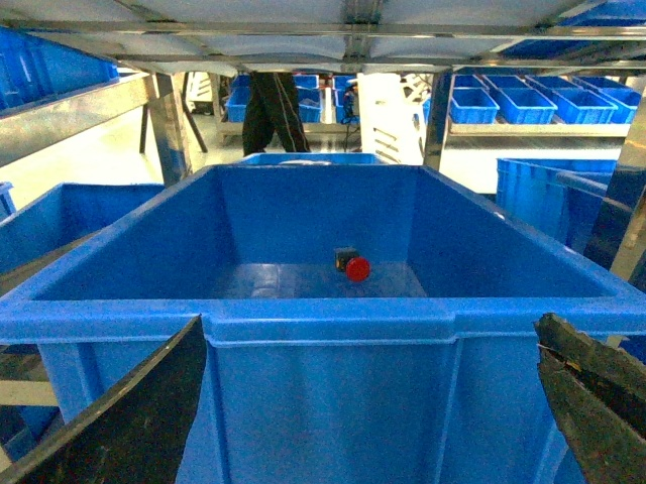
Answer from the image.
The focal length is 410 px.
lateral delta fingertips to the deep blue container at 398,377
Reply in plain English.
Roughly 0.028 metres to the right for the deep blue container at 398,377.

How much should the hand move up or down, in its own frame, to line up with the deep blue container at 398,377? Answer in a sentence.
Offset is 0.102 metres down.

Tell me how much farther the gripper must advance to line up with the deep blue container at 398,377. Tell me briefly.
Around 0.081 metres forward.

